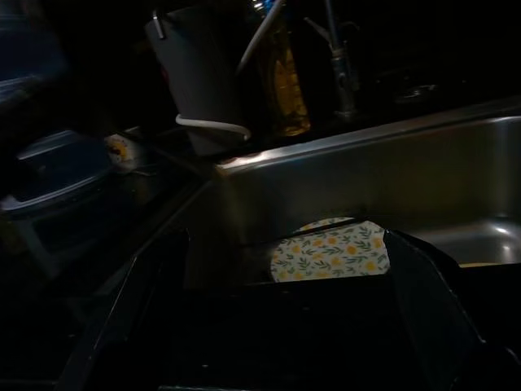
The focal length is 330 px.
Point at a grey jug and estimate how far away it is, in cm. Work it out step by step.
Location: (203, 73)
Edge pixels: (169, 88), (232, 67)
Apparent size = √((232 − 169)² + (88 − 67)²) = 66 px
Real size ≈ 11.8 cm
Distance = focal length × real size ÷ apparent size = 330 × 11.8 ÷ 66 = 59.0 cm
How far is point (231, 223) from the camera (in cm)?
58.8
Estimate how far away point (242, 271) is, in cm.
58.0
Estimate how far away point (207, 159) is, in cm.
61.6
